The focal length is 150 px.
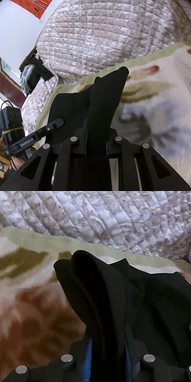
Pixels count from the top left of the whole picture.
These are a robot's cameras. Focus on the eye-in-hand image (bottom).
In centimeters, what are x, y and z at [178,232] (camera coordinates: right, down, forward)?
(29.7, -19.9, 46.6)

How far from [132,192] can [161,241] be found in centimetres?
21.3

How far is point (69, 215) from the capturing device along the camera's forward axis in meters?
0.358

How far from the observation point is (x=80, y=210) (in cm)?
35.7

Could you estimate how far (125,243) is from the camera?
0.463 meters

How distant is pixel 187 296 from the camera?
0.576ft

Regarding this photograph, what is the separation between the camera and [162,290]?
18.3 centimetres

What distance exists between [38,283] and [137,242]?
34.9 cm

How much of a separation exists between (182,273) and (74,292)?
44.6 centimetres

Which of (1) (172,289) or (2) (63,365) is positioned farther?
(1) (172,289)

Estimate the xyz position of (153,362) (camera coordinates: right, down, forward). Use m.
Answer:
(0.032, 0.043, 0.073)

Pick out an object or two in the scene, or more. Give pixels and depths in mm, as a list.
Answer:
- black pants [158,299]: 176 mm

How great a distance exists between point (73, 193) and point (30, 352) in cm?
36.1

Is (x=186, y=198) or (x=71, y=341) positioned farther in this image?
(x=186, y=198)

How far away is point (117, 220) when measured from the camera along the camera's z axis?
1.287ft

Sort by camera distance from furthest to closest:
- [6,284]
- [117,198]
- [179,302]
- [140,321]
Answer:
[117,198]
[6,284]
[179,302]
[140,321]

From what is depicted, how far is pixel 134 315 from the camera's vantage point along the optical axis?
152 mm

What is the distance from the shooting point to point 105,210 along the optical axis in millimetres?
375
